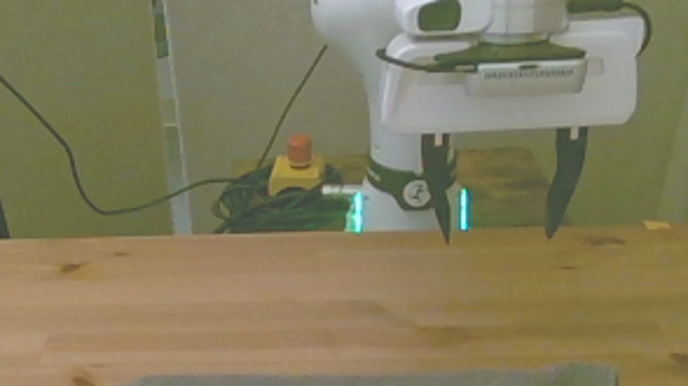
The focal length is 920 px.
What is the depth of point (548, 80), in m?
0.706
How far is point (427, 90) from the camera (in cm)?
71.1
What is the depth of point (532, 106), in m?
0.715
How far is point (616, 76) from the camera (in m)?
0.703
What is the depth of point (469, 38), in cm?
67.6
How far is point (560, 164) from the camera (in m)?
0.744
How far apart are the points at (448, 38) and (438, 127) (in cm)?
7.3
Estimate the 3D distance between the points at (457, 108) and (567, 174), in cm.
11.0
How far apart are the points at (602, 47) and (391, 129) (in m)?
0.167
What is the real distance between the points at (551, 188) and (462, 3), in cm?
17.9
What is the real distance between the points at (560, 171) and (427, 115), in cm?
12.2
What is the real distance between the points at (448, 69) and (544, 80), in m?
0.074
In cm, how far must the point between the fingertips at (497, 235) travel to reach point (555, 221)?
4.9
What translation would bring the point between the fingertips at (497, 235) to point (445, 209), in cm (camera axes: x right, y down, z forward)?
-4.8, -2.0, -2.2
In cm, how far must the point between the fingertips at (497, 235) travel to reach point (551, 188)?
5.9
